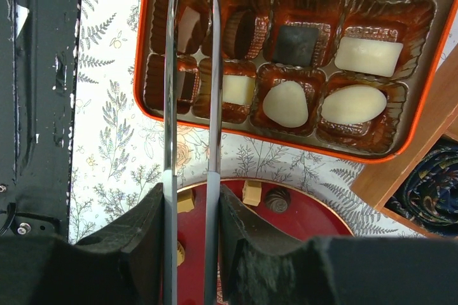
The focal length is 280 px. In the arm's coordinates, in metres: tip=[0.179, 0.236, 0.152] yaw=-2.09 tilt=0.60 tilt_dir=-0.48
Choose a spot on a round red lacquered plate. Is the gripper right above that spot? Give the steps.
Round red lacquered plate: at (309, 219)
Where the gripper would land: (198, 134)
Error right in the picture ≈ 0.126 m
Error up in the picture ≈ -0.098 m
Picture right, in the arm's axes = (cos(yaw), sin(yaw)) = (cos(-2.09), sin(-2.09)) = (-0.496, -0.868)
Picture up, in the arm's axes = (-sin(yaw), cos(yaw)) = (0.868, -0.496)
Move = error right * picture right + error up * picture up = 0.126 * (-0.496, -0.868) + (-0.098) * (0.868, -0.496) = (-0.148, -0.061) m
New position = tip + move = (0.179, 0.236) + (-0.148, -0.061) = (0.031, 0.175) m
Distance to move = sqrt((-0.148)^2 + (-0.061)^2) = 0.160 m
Lined up (within 0.02 m)? 0.160 >= 0.02, so no
